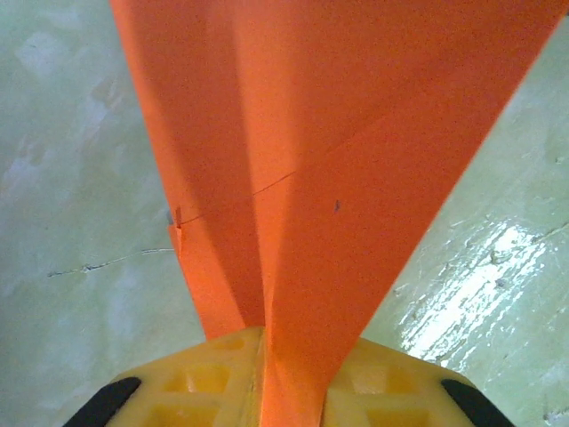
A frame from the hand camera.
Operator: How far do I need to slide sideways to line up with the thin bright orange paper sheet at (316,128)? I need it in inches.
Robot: 0.3 to the right
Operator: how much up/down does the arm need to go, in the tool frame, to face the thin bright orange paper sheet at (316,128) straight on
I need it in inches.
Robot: 1.8 up
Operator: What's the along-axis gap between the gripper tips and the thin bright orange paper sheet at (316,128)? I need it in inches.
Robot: 1.2
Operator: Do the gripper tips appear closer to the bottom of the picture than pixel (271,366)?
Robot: no
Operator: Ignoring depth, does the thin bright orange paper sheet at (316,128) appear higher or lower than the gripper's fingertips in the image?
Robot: higher
